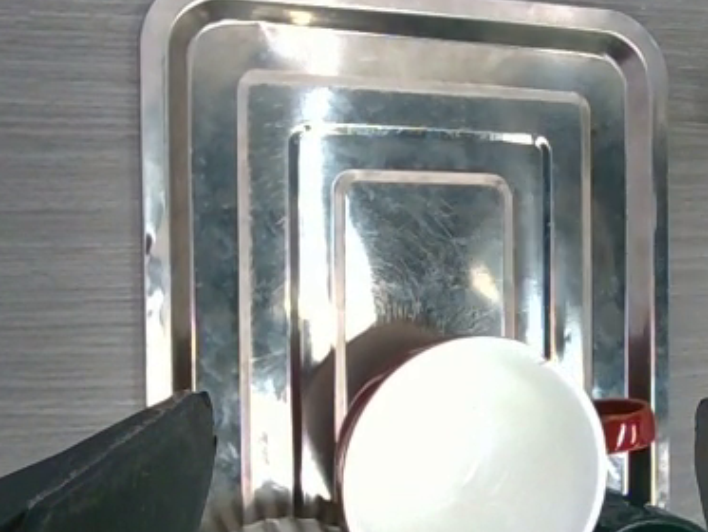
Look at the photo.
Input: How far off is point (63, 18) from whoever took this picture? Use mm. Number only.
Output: 379
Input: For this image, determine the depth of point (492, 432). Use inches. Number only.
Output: 13
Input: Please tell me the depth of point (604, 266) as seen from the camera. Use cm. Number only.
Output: 42
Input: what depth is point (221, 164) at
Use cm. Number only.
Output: 39
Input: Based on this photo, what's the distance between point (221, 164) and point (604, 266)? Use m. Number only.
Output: 0.20
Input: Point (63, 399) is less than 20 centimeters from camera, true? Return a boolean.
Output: false
